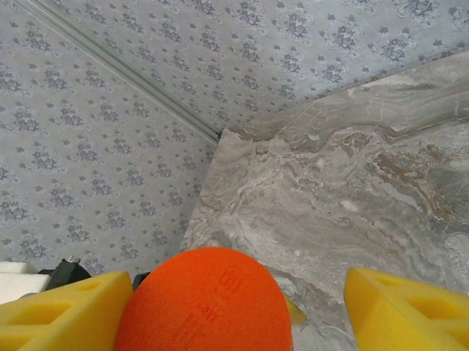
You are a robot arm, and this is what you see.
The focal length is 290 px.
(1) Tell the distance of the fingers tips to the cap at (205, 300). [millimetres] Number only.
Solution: 13
